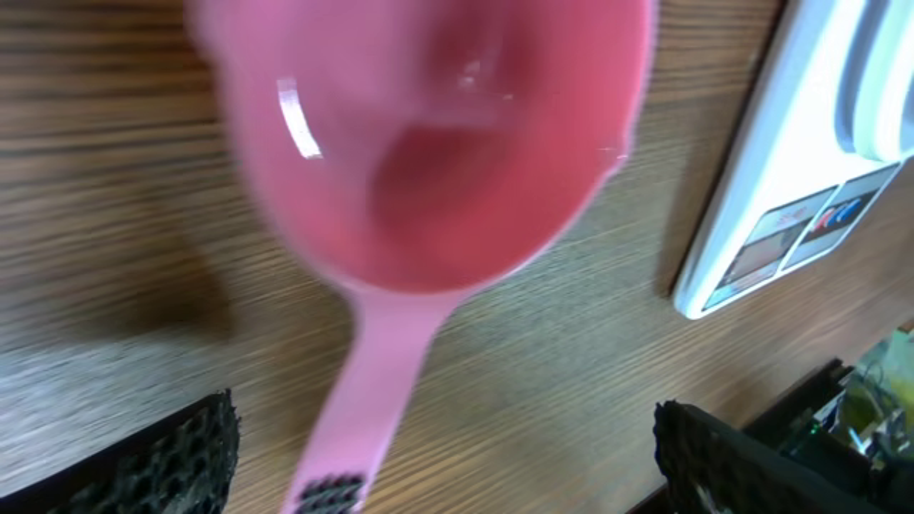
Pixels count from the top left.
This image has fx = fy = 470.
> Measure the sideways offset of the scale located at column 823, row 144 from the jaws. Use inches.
5.5 in right
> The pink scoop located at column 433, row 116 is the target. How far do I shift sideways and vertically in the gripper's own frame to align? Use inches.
0.2 in left / 2.2 in up
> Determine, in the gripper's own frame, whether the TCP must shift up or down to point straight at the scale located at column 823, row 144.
up
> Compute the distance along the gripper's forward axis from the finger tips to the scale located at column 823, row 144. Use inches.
4.2 in
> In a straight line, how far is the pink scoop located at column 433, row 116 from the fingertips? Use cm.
6.6 cm
